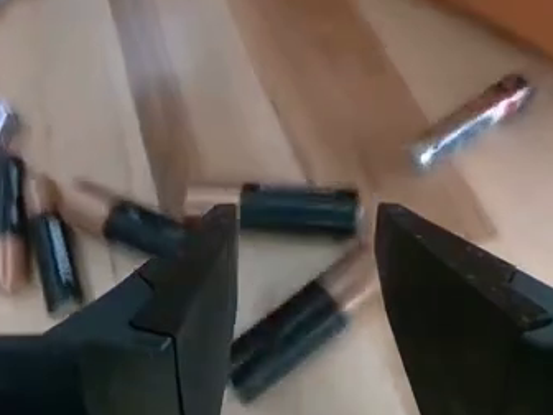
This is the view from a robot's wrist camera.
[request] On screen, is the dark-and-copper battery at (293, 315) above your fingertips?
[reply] no
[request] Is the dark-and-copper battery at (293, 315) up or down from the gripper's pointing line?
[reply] down
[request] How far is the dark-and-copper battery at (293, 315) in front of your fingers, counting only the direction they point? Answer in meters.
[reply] about 0.012 meters
